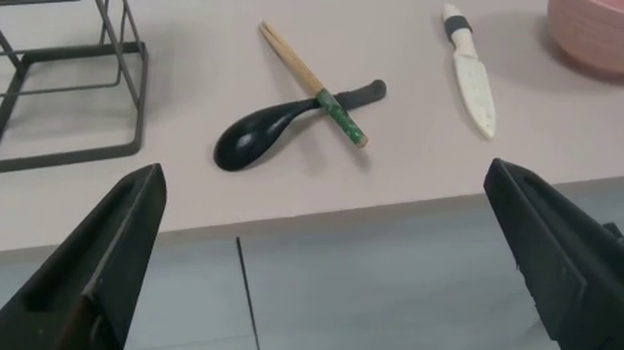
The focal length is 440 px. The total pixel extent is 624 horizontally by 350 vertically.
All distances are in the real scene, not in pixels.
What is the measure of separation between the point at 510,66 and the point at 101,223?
44.8cm

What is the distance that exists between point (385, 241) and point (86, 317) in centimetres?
32.1

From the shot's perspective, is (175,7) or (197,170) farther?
(175,7)

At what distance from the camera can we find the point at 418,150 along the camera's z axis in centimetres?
35.7

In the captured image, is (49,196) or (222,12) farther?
(222,12)

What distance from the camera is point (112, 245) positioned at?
8.9cm

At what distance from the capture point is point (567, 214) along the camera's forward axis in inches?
3.95

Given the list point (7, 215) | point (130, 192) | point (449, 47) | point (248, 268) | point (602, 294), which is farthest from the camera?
point (449, 47)

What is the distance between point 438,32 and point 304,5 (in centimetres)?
15.8

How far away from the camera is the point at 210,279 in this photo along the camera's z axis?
37.8 cm

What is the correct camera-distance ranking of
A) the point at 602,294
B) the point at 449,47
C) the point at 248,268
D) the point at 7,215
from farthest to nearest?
the point at 449,47
the point at 248,268
the point at 7,215
the point at 602,294

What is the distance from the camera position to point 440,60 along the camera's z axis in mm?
451

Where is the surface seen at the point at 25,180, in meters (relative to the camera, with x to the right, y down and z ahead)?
(-0.218, 0.004, 0.320)

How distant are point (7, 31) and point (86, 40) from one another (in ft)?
0.297

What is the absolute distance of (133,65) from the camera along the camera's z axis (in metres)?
0.418

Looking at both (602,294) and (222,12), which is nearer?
(602,294)

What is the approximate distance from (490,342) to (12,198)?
2.328 feet

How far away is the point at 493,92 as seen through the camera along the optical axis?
0.417m

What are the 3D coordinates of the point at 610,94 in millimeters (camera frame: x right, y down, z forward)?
(284, -76, 424)

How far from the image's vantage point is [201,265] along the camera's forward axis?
35.7cm

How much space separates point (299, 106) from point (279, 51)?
0.114 metres

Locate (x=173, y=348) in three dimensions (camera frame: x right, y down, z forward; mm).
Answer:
(-162, 201, 489)

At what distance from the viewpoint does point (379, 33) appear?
1.588 feet
